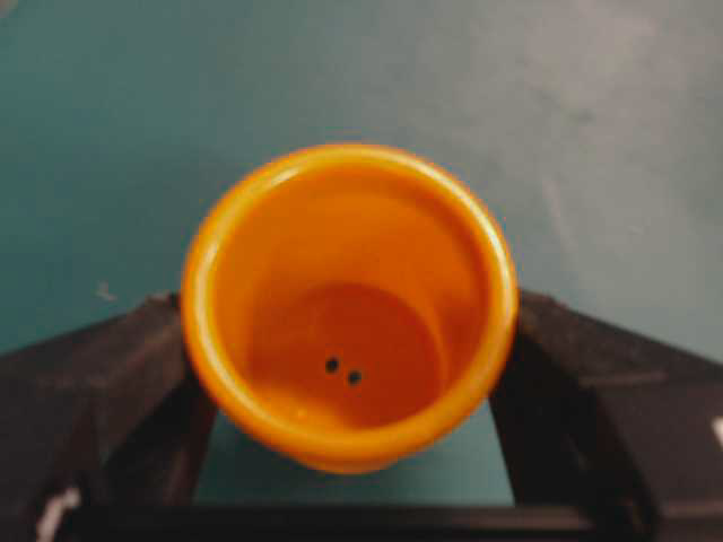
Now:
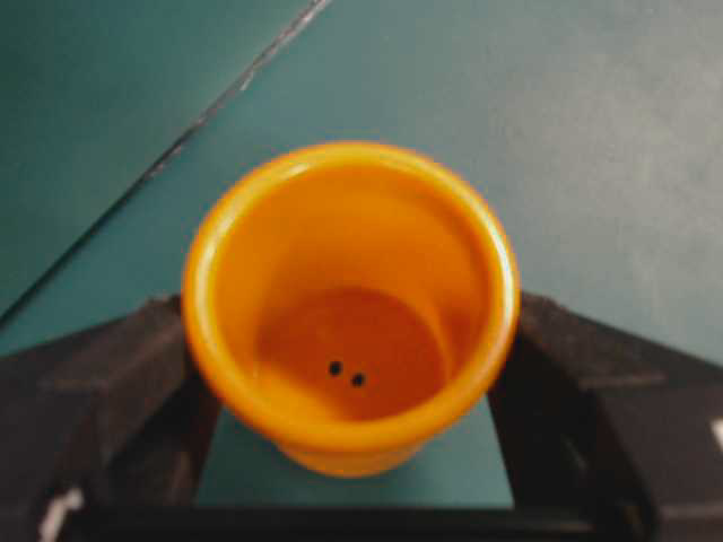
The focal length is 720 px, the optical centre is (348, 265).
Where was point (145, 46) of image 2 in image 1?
out of view
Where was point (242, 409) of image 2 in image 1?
moved
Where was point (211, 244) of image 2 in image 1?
moved
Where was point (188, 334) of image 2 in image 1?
moved
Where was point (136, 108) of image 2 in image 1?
out of view
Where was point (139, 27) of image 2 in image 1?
out of view
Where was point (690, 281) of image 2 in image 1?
hidden
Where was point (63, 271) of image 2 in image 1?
out of view
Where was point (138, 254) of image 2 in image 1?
out of view
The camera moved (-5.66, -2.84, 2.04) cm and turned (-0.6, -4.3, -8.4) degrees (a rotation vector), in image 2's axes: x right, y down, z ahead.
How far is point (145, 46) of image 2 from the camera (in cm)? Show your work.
Match in image 1: out of view, so can't triangulate
Depth ≈ 22.4 cm
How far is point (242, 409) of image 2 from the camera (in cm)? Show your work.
Match in image 1: it moved, so can't triangulate
Depth ≈ 11.0 cm
